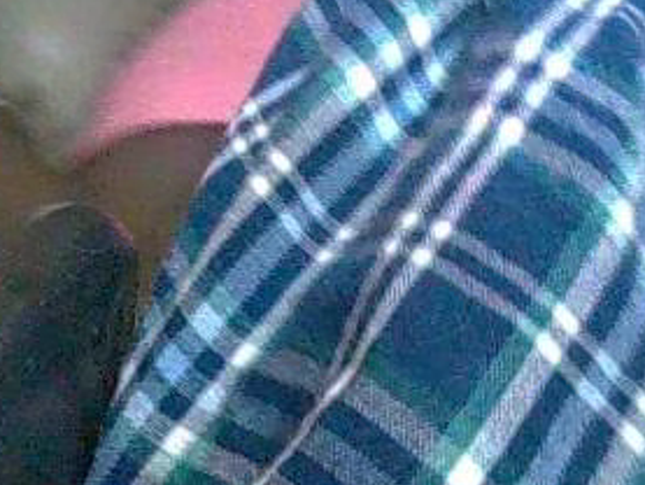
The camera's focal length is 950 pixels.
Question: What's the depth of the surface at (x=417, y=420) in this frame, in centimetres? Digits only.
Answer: 8.4

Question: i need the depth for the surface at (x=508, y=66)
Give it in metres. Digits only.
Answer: 0.104

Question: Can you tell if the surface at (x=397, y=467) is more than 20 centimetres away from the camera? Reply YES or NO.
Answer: NO.

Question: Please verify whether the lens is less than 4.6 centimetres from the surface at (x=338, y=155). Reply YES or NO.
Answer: NO.

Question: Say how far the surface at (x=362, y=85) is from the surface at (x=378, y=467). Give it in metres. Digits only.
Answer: 0.044

